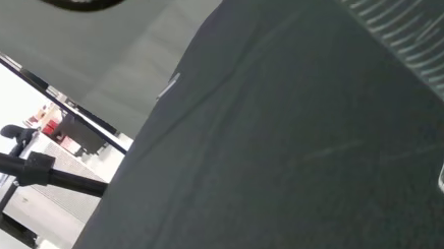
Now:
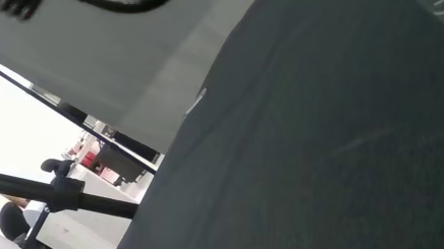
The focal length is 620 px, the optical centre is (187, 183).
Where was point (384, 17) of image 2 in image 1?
[357, 33]
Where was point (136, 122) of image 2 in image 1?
[104, 97]
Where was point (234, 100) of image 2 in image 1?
[208, 90]
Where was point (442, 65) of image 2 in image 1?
[407, 90]
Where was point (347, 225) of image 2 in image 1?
[314, 228]
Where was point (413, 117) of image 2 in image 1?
[379, 135]
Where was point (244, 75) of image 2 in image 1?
[219, 67]
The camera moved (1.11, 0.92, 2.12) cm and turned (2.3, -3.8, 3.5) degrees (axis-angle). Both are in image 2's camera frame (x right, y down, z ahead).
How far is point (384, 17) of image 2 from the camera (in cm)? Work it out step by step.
In image 1: (357, 33)
Lens distortion: small
With the camera's turn undone = (357, 33) rotated by (-2.3, 3.8, -3.5) degrees = (391, 45)
Parallax in y = 45 − 17 = 28 px
Pixels from centre = 45 − 183 = -138 px
Depth = (focal length × move down − pixels from centre × move ahead) / parallax = (620 × 0.92 − (-138) × 2.12) / 28 = (570.4 − (-292.56)) / 28 = 862.96 / 28 = 30.8 cm
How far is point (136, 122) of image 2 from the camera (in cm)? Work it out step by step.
In image 1: (104, 97)
Lens distortion: small
With the camera's turn undone = (104, 97) rotated by (-2.3, 3.8, -3.5) degrees = (142, 127)
Parallax in x = 142 − 136 = 6 px, too small to triangulate
Depth ≈ 135.4 cm
